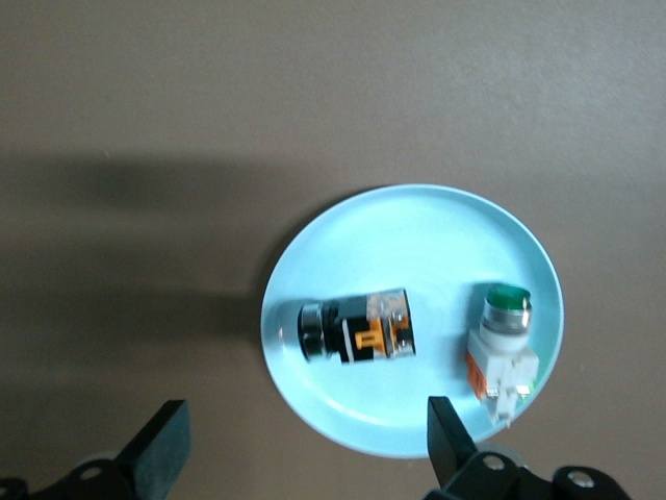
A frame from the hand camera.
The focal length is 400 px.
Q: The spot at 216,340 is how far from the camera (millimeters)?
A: 272 millimeters
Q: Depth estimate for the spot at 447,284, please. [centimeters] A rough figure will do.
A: 25 centimeters
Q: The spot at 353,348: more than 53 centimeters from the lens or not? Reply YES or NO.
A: NO
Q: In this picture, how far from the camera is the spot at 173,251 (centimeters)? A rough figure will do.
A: 25 centimeters
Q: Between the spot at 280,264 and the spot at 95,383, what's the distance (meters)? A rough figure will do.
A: 0.17 meters
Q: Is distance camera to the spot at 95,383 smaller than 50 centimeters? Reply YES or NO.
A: YES
